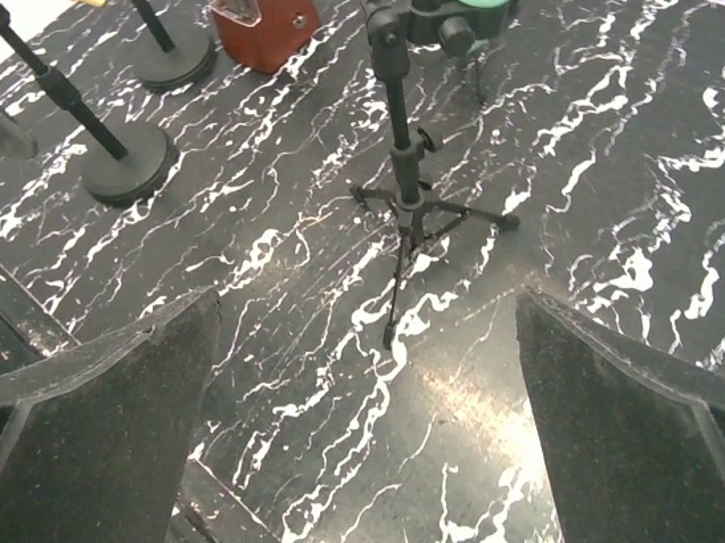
the tripod stand at (409, 215) separation from fingertips: 26.2cm.
